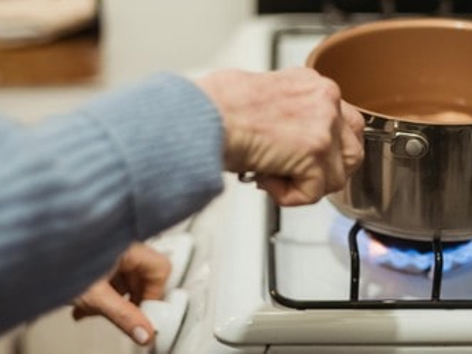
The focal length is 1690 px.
The ribbed knit cuff has a width of 8 centimetres.
The nearer to the camera, of the stainless steel saucepan and the pot rim, is the stainless steel saucepan.
